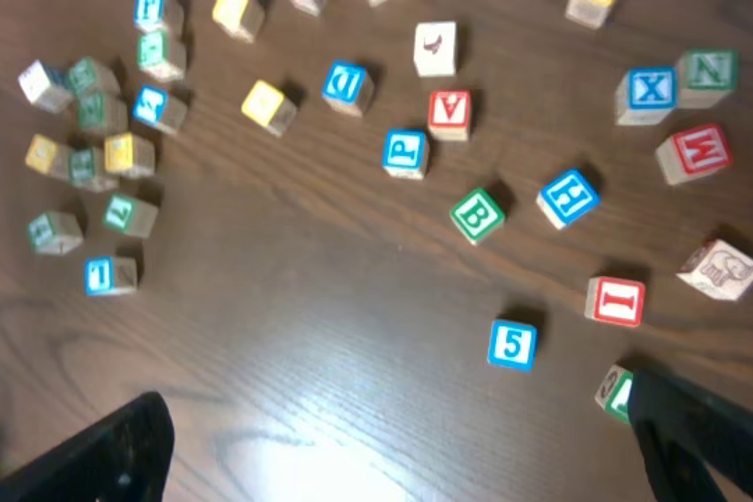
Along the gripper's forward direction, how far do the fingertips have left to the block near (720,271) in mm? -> For the fingertips to be even with the block near (720,271), the arm must advance 189 millimetres.
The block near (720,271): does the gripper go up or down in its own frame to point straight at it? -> For pointing at the block near (720,271), the required vertical shift in the gripper's frame is down.
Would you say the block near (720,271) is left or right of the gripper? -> Relative to the end effector, the block near (720,271) falls on the right.
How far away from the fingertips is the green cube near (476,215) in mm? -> The gap between the jaw tips and the green cube near (476,215) is about 255 millimetres.
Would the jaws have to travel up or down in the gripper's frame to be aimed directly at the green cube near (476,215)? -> For pointing at the green cube near (476,215), the required vertical shift in the gripper frame is down.
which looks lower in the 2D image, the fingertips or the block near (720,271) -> In the 2D image, the fingertips appear lower than the block near (720,271).
